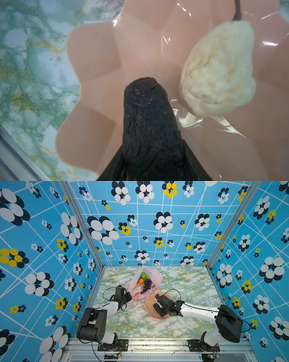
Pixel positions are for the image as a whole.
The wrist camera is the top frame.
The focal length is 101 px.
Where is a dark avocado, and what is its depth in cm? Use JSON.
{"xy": [148, 117], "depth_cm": 7.1}
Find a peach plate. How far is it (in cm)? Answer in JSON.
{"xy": [96, 63], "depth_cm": 11.0}
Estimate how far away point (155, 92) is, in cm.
7.9
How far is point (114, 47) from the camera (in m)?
0.12
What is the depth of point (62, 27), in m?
0.17
